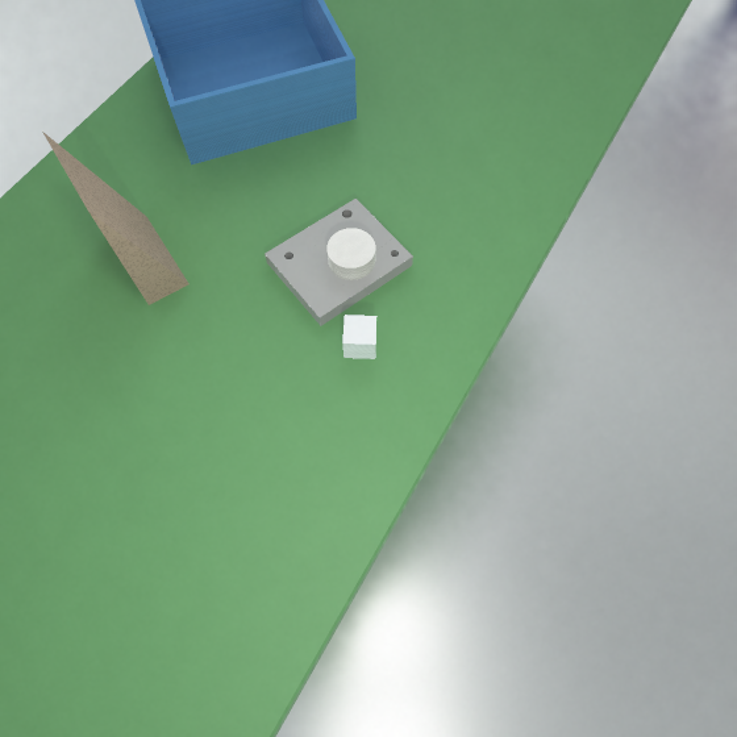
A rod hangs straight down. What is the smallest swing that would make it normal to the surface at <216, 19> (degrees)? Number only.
90
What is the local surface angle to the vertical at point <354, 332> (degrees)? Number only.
90
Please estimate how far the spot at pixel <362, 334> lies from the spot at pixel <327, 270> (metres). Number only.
0.085
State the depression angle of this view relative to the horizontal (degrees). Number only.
65
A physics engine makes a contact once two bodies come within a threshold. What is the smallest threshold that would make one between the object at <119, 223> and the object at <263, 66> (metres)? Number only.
0.079
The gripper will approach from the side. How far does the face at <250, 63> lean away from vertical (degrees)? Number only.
90
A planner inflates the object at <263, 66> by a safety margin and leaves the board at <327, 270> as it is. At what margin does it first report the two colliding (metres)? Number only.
0.119
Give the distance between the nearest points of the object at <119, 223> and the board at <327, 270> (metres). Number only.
0.078
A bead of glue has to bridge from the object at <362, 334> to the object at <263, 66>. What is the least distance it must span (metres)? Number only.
0.251
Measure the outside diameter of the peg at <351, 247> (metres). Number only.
0.045
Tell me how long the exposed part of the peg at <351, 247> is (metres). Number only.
0.019
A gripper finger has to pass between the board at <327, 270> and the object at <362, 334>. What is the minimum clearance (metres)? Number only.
0.018
